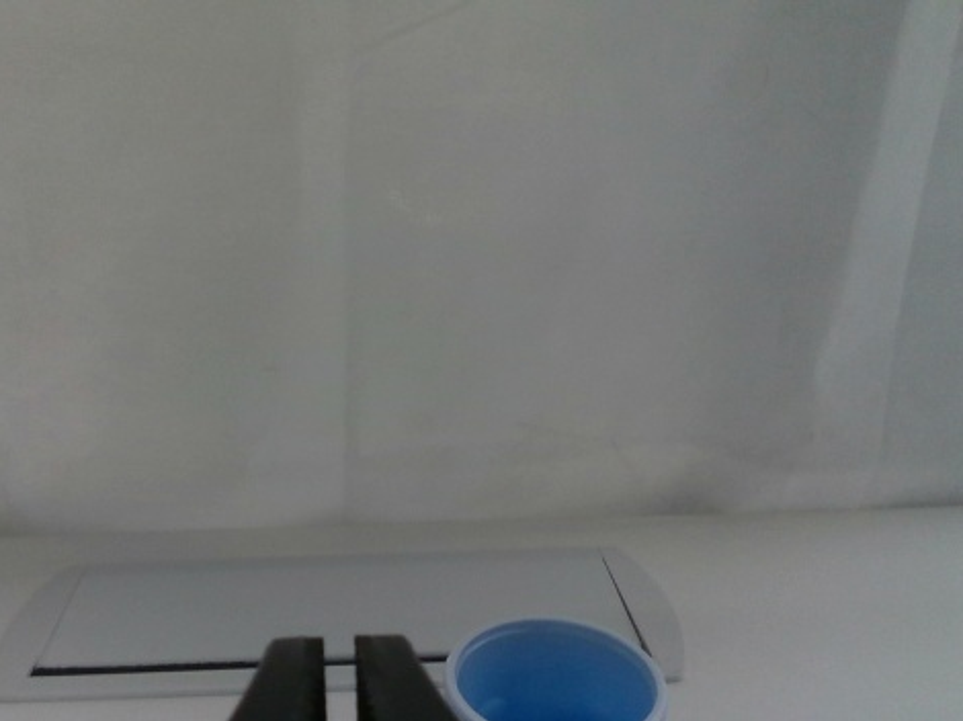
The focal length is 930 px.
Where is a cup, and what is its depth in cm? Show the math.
Position in the image: (550, 676)
Endpoints: (445, 677), (662, 677)
Apparent size = 662 − 445 = 217 px
True size ≈ 7.0 cm
Depth = focal length × true size ÷ apparent size = 930 × 7.0 ÷ 217 = 30.0 cm
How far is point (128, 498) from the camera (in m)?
0.577
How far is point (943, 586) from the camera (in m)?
0.505
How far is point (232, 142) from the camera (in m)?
0.482
